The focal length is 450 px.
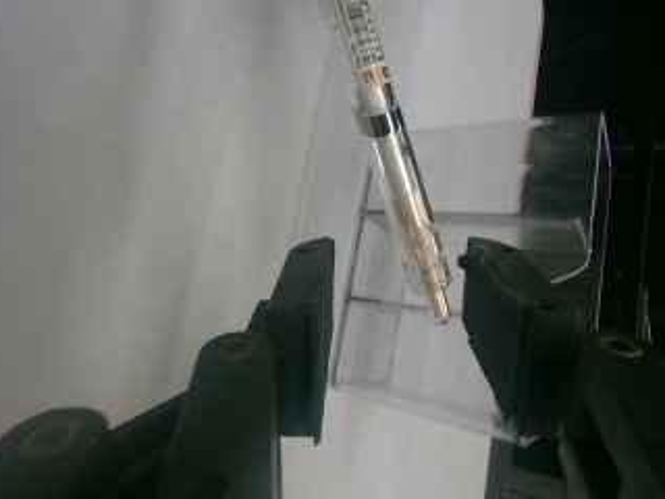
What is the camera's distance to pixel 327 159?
20.1 centimetres

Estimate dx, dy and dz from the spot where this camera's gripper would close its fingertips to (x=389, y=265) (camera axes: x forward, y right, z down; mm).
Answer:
(97, 11, 1)

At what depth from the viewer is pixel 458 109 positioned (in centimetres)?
32.8

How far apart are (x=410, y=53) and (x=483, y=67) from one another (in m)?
0.136

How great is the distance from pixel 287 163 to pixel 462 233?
0.258 ft

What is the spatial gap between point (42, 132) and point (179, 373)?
3.04 inches

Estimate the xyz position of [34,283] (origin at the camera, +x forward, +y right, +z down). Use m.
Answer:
(0.109, -0.070, 0.008)

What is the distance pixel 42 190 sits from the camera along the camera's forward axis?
110 millimetres

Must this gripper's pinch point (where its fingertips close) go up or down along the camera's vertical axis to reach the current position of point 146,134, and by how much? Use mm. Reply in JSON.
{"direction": "up", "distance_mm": 39}

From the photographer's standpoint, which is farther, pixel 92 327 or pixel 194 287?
pixel 194 287

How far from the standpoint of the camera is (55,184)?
0.112 meters

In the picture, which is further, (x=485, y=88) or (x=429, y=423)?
(x=485, y=88)

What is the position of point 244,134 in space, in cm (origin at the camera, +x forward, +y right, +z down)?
(16.1, -3.1, -4.1)

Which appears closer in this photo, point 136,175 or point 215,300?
point 136,175

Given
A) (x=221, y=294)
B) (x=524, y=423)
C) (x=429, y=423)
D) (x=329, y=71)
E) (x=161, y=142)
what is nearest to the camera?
(x=524, y=423)

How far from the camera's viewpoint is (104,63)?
12.0 centimetres

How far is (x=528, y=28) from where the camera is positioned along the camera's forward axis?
481 millimetres

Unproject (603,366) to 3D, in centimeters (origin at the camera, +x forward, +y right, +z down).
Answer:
(6.6, 4.1, 1.8)

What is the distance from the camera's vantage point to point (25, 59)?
0.346 ft

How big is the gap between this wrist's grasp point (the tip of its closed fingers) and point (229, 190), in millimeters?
72

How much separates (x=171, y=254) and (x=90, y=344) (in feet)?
0.108

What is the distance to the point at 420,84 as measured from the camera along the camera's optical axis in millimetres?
278

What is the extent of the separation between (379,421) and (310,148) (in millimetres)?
152

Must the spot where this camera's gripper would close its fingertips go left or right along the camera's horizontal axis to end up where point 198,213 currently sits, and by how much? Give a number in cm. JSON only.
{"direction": "left", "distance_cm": 5.8}

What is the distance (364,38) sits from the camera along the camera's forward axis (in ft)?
0.291

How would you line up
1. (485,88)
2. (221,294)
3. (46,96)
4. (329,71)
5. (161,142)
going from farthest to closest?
1. (485,88)
2. (329,71)
3. (221,294)
4. (161,142)
5. (46,96)

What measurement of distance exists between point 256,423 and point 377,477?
22.4 cm
